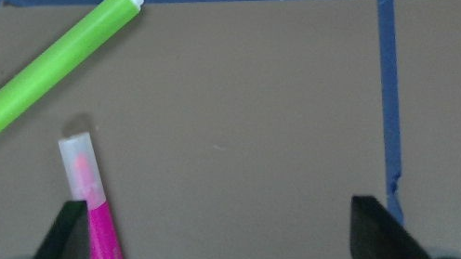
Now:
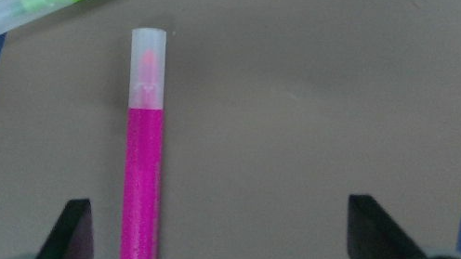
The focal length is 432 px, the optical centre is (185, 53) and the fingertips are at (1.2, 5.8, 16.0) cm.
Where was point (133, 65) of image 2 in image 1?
[68, 173]
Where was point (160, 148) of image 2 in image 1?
[114, 233]
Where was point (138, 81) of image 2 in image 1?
[77, 186]
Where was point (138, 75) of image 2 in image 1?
[76, 181]
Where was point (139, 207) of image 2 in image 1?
out of view
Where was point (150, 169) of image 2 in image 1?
[110, 256]
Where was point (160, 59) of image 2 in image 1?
[90, 161]
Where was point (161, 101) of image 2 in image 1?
[103, 195]
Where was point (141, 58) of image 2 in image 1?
[73, 165]
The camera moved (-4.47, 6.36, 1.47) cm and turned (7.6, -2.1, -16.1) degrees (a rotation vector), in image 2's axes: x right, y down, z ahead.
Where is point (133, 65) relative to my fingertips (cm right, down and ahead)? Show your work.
Same point in image 1: (68, 173)
Lens distortion: small
Corrected for the turn = (68, 173) rotated by (-7.6, 2.1, 16.1) degrees = (43, 198)
Shift in y = 198 − 65 = 133 px
Pixels from centre = 198 − 53 = 145 px
Depth = (focal length × move down − pixels from centre × move ahead) / shift = (432 × 6.36 − 145 × 1.47) / 133 = (2747.52 − 213.15) / 133 = 2534.37 / 133 = 19.1 cm
Right of the camera = (x − centre x) × depth / focal length = (133 − 185) × 19.1 / 432 = -2.3 cm
Down from the camera = (y − centre y) × depth / focal length = (65 − 53) × 19.1 / 432 = 0.5 cm
From the fingertips = (right, down, depth) − fingertips = (-2.3, 0.5, 19.1) − (1.2, 5.8, 16.0) = (-3.5, -5.3, 3.1) cm
Between the fingers? no
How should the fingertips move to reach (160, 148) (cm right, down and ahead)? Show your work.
Same point in image 1: (114, 233)
Lens distortion: small
Corrected for the turn = (114, 233) rotated by (-7.6, 2.1, 16.1) degrees = (68, 275)
Shift in y = 275 − 148 = 127 px
Pixels from centre = 275 − 53 = 222 px
Depth = (focal length × move down − pixels from centre × move ahead) / shift = (432 × 6.36 − 222 × 1.47) / 127 = (2747.52 − 326.34) / 127 = 2421.18 / 127 = 19.1 cm
Right of the camera = (x − centre x) × depth / focal length = (160 − 185) × 19.1 / 432 = -1.1 cm
Down from the camera = (y − centre y) × depth / focal length = (148 − 53) × 19.1 / 432 = 4.2 cm
From the fingertips = (right, down, depth) − fingertips = (-1.1, 4.2, 19.1) − (1.2, 5.8, 16.0) = (-2.3, -1.6, 3.1) cm
Between the fingers? no
